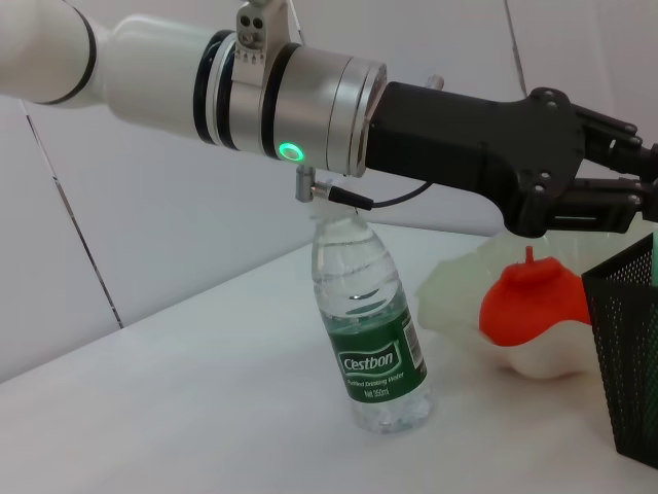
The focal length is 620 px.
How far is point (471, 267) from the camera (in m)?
0.564
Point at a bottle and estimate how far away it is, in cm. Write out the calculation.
Pixel: (360, 293)
Edge pixels: (329, 203), (404, 430)
Apparent size = √((404 - 329)² + (430 - 203)²) = 239 px
Real size ≈ 16.5 cm
Depth = focal length · real size / apparent size = 620 · 16.5 / 239 = 42.8 cm
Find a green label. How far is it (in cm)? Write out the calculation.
Pixel: (380, 359)
Edge pixels: (343, 372), (419, 348)
Apparent size = √((419 - 343)² + (372 - 348)²) = 80 px
Real size ≈ 5.6 cm
Depth = focal length · real size / apparent size = 620 · 5.6 / 80 = 43.4 cm
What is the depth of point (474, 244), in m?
0.776
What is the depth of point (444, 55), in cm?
72.8
